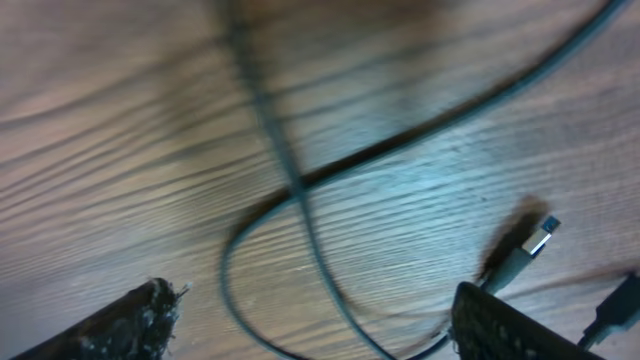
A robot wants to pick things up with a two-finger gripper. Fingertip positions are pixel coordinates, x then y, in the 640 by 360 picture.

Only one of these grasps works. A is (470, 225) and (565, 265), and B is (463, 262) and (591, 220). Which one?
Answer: A

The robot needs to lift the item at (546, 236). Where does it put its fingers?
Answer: [[484, 241], [543, 260]]

